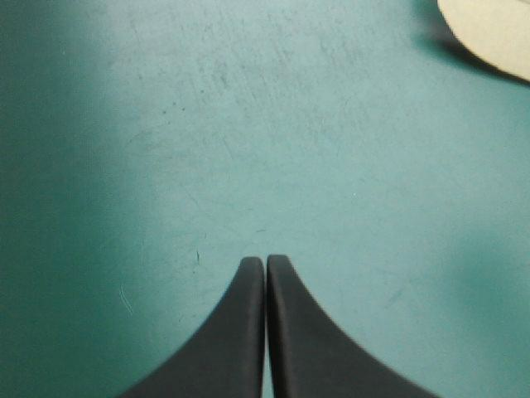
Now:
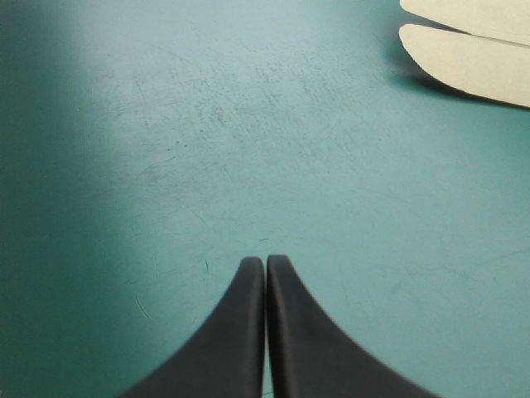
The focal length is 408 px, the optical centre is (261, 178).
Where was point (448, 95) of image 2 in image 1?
[478, 69]
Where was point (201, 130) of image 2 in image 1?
[202, 91]
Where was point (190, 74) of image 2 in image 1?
[193, 16]
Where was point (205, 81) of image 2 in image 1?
[210, 27]
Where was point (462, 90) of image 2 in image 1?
[495, 65]
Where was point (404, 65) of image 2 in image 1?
[434, 26]
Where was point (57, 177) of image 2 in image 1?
[37, 136]
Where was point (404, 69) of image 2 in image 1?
[434, 31]
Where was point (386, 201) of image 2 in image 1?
[396, 194]
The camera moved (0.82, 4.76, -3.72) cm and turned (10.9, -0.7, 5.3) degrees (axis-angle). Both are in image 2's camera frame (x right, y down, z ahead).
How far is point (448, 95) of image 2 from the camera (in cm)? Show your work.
Match in image 1: (478, 69)
Lens distortion: small
With the camera's turn undone = (478, 69) rotated by (-10.9, 0.7, -5.3) degrees = (469, 130)
Shift in y = 130 - 95 = 35 px
Pixels from centre = 130 - 178 = -48 px
Depth = (focal length * move down - pixels from centre * move ahead) / shift = (408 * 4.76 - (-48) * (-3.72)) / 35 = (1942.08 - 178.56) / 35 = 1763.52 / 35 = 50.4 cm
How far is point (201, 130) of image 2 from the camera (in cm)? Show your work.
Match in image 1: (202, 91)
Lens distortion: small
With the camera's turn undone = (202, 91) rotated by (-10.9, 0.7, -5.3) degrees = (204, 175)
Shift in y = 175 - 130 = 45 px
Pixels from centre = 175 - 178 = -3 px
Depth = (focal length * move down - pixels from centre * move ahead) / shift = (408 * 4.76 - (-3) * (-3.72)) / 45 = (1942.08 - 11.16) / 45 = 1930.92 / 45 = 42.9 cm
